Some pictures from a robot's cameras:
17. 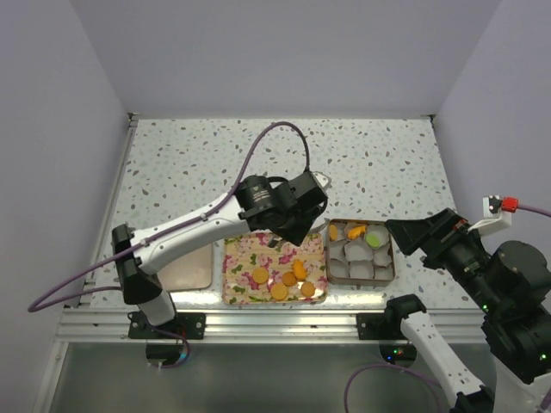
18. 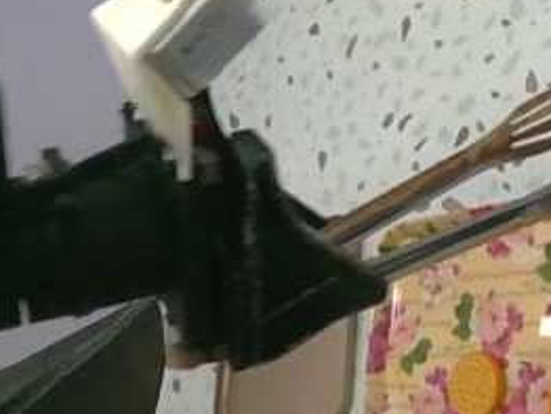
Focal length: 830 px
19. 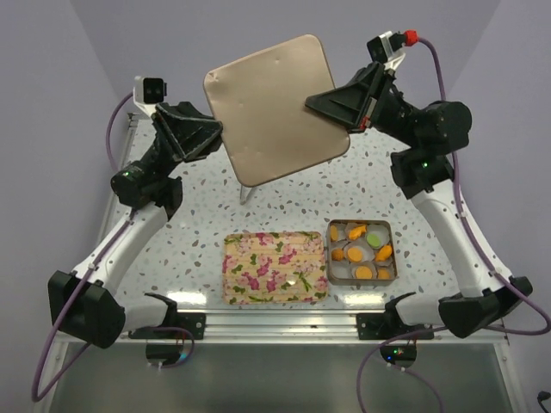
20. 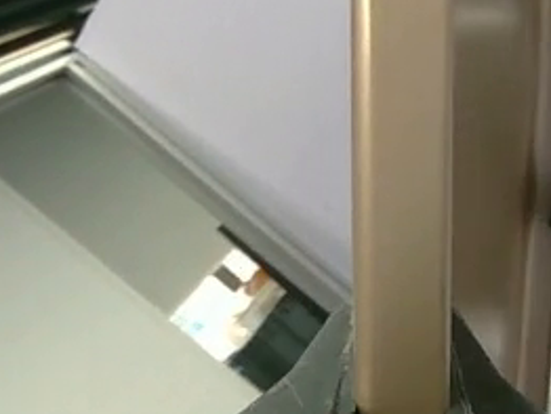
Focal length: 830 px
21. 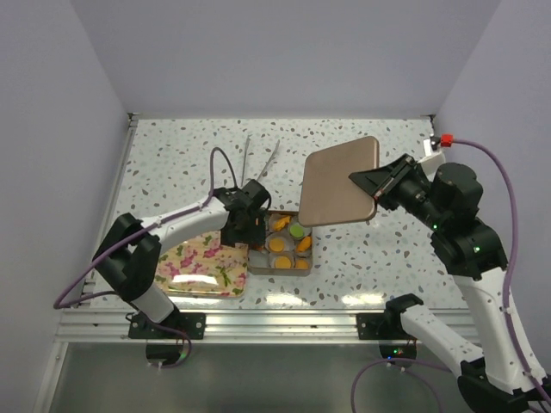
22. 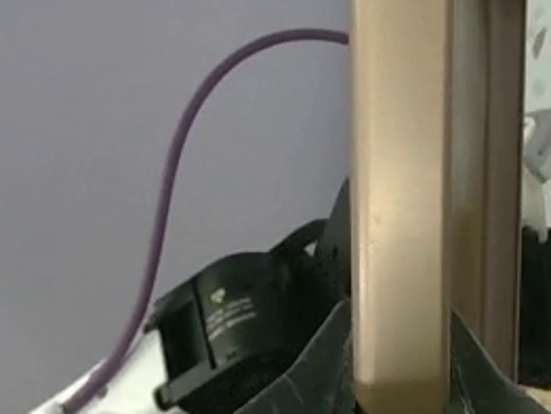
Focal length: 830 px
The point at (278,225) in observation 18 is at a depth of 33.1 cm.
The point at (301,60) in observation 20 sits 93.5 cm from the camera.
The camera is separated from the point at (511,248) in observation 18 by 59.1 cm.
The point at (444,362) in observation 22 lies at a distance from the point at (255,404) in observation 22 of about 2.3 cm.
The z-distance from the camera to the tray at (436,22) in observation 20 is 8.8 cm.
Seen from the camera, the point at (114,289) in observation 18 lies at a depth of 32.0 cm.
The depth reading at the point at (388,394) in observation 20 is 9.2 cm.
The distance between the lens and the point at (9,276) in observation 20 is 311.4 cm.
